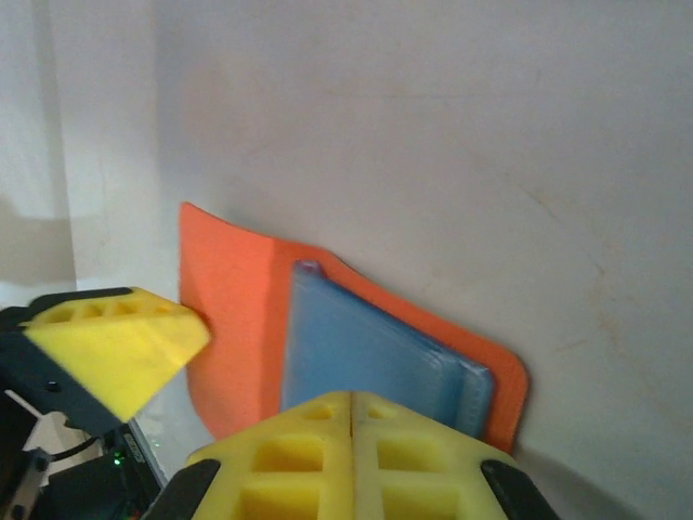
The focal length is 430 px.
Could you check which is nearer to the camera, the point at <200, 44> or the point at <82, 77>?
The point at <200, 44>
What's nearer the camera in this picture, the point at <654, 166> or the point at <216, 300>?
The point at <654, 166>
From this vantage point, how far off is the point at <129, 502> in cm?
Approx. 36.0 cm
